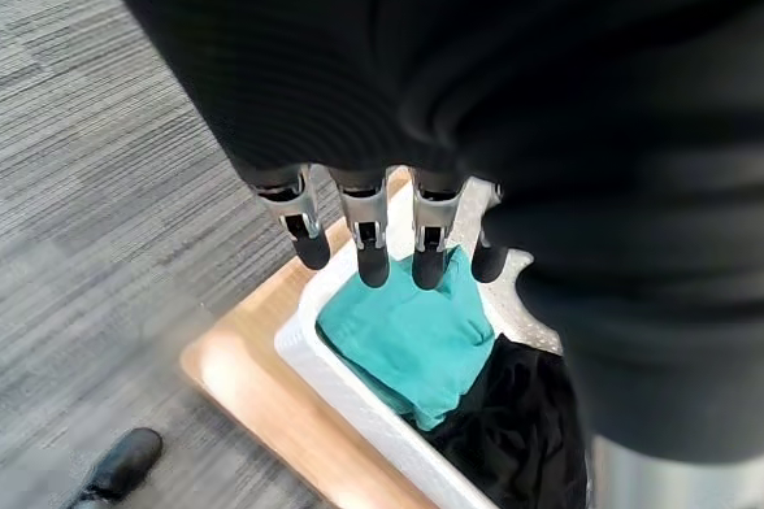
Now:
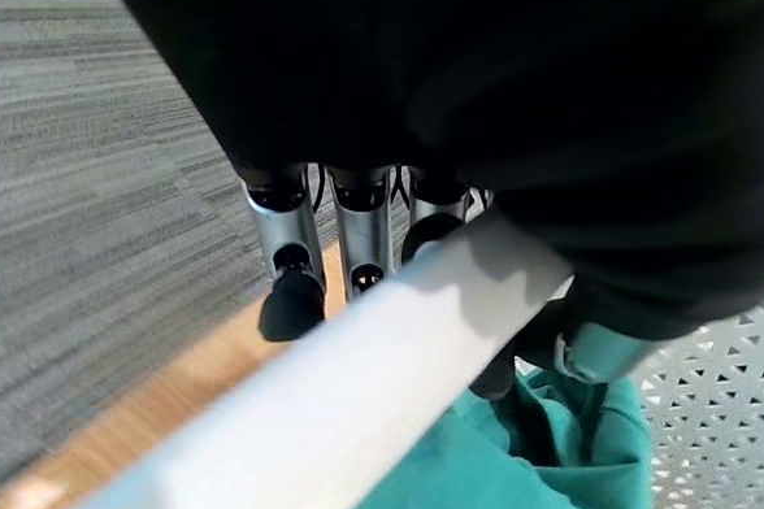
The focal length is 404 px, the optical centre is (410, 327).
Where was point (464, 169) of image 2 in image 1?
on the gripper
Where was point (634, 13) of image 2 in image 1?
on the gripper
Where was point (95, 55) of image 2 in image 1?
out of view
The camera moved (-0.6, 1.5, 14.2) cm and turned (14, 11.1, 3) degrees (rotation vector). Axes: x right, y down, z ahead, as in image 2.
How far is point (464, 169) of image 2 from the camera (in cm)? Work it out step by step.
Match in image 1: it moves with the camera, so can't triangulate
Estimated depth: about 6.9 cm
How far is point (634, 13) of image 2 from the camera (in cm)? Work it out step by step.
Match in image 1: it moves with the camera, so can't triangulate
Estimated depth: about 3.8 cm
